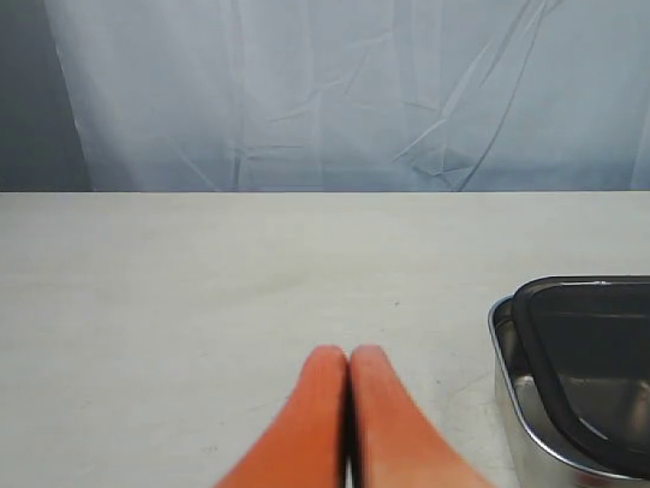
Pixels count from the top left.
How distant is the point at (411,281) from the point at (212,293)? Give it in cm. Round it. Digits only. 17
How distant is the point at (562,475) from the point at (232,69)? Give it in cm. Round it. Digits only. 56
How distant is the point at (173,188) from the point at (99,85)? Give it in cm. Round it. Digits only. 15
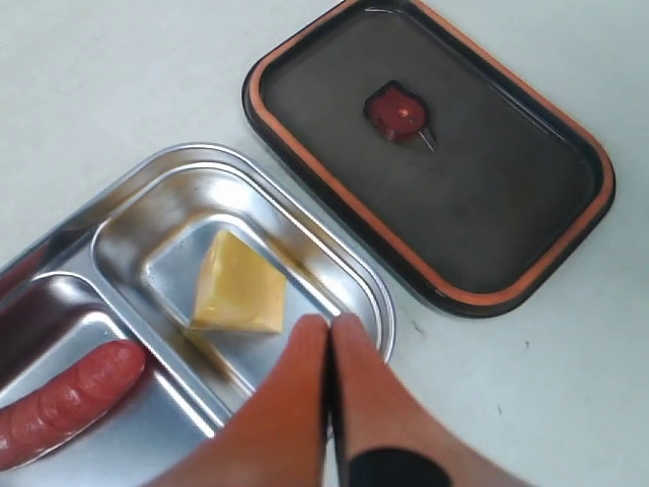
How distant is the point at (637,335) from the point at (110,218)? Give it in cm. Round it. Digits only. 29
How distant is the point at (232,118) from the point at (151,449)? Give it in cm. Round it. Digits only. 20
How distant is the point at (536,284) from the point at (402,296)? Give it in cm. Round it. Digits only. 7
